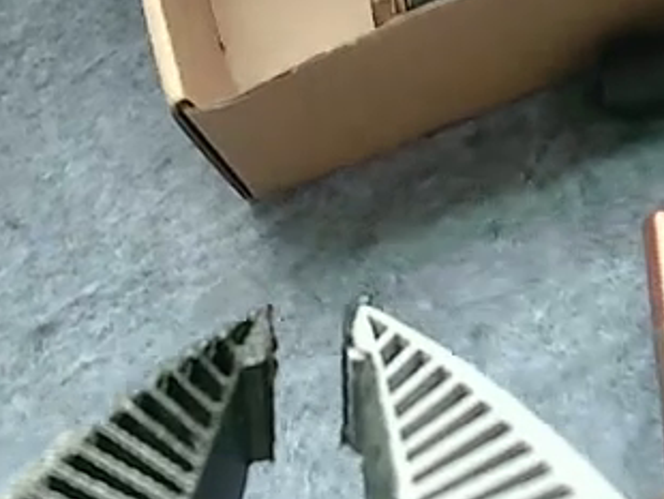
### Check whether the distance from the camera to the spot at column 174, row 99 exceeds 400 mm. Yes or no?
No

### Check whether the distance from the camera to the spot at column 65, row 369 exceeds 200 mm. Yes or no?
Yes

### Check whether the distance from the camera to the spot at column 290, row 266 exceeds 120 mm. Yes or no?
Yes

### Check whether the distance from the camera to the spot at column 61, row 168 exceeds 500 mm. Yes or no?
No

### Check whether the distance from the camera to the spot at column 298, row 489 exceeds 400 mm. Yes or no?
No

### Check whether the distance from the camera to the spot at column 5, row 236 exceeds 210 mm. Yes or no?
Yes

